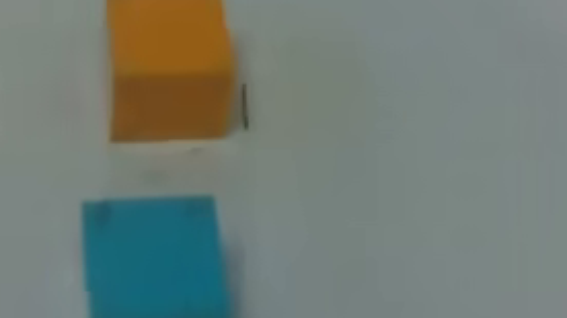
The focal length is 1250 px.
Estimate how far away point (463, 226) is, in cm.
42.8
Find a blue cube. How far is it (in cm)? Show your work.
Pixel: (159, 296)
Opposite edges: (88, 289), (225, 280)
Span in the image = √((225 - 88)² + (289 - 280)²) = 137 px
Actual span ≈ 4.0 cm
Distance = focal length · actual span / span in the image = 1250 · 4.0 / 137 = 36.5 cm
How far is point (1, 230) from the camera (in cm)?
41.0
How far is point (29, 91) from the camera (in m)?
0.448
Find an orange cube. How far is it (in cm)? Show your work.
Pixel: (173, 50)
Opposite edges: (111, 63), (232, 59)
Span in the image = √((232 - 111)² + (63 - 59)²) = 121 px
Actual span ≈ 4.0 cm
Distance = focal length · actual span / span in the image = 1250 · 4.0 / 121 = 41.3 cm
